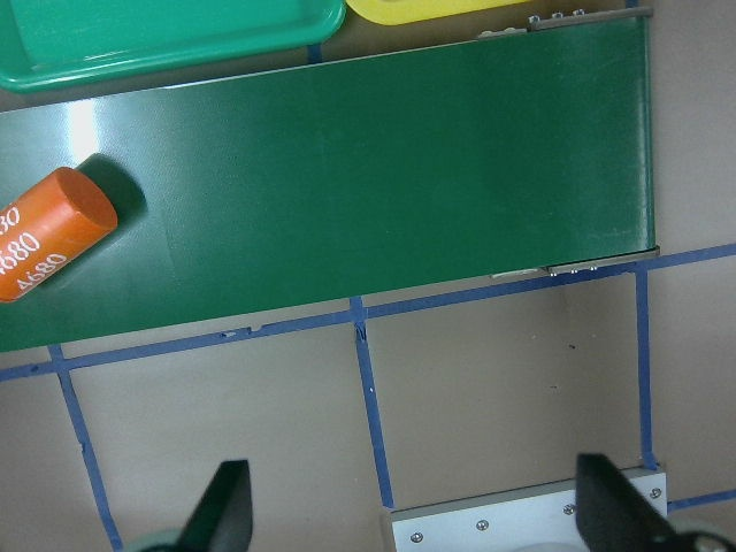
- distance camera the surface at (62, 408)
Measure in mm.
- Approx. 439 millimetres.
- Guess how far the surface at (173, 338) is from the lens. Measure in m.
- Approx. 0.428 metres.
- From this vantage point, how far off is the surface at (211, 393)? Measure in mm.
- Approx. 442 millimetres.
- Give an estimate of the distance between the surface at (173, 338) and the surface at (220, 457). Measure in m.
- Approx. 0.113 metres.
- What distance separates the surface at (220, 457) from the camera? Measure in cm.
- Approx. 45.7 centimetres.
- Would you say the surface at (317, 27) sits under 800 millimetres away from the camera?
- Yes.
